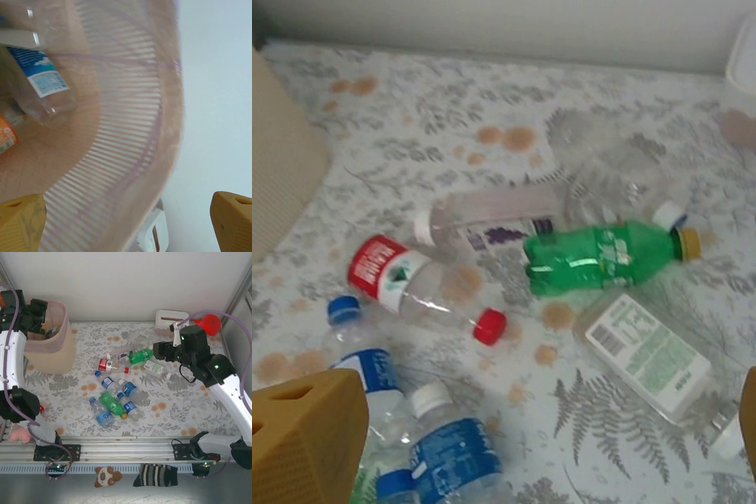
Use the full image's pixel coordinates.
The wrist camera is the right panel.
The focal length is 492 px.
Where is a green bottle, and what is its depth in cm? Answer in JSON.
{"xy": [605, 255], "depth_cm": 43.1}
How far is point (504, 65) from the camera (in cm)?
67.2
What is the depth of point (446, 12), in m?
0.701
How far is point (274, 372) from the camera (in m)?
0.487
